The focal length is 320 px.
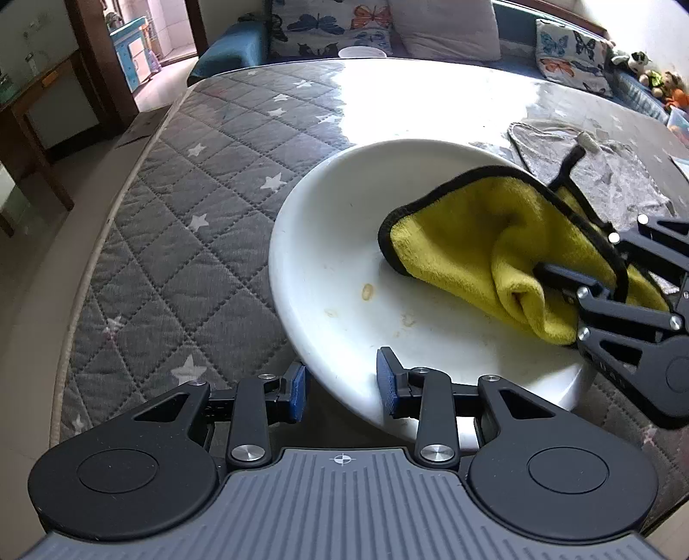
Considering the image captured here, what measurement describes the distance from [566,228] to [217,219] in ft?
0.88

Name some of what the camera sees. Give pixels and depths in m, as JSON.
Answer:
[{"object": "bowl", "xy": [344, 258], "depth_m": 0.191}, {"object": "cloth", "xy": [482, 254], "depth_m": 0.202}, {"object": "sofa", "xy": [518, 33], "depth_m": 1.225}, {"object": "quilted table cover", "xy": [181, 224], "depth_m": 0.259}, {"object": "towel", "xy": [603, 172], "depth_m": 0.298}]

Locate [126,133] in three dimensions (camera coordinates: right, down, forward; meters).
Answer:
(-1.456, -1.006, 1.633)

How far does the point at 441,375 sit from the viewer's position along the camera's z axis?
10.1 cm

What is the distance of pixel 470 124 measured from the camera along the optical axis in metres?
0.34

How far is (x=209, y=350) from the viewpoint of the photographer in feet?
0.65

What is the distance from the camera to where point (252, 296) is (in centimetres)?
21.8

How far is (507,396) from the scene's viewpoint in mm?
84

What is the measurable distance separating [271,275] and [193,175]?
0.21m

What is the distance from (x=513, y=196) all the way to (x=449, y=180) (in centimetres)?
4.6

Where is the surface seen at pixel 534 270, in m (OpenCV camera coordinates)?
(0.123, -0.008, 0.181)

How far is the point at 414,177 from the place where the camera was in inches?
8.30

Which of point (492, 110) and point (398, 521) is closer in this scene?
point (398, 521)

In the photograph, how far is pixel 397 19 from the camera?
3.843 feet

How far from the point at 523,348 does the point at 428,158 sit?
0.464ft

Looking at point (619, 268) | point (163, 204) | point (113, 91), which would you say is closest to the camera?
point (619, 268)

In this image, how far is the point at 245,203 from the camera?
26.7 cm

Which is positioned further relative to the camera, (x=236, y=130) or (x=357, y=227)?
(x=236, y=130)
